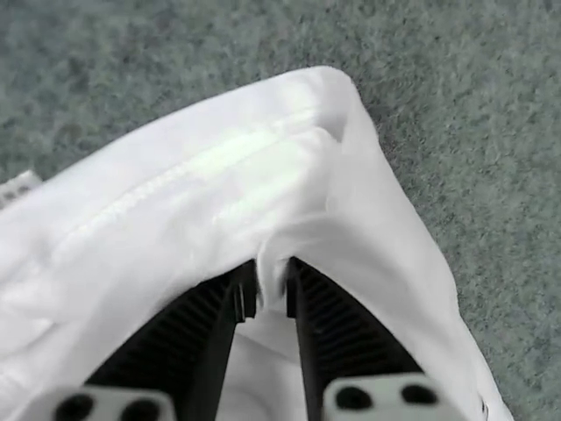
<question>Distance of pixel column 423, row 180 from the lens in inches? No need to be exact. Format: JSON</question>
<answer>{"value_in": 6}</answer>
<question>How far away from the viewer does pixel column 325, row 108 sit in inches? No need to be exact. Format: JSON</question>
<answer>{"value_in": 5}</answer>
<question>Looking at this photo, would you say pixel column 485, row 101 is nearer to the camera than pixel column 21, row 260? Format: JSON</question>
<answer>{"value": false}</answer>
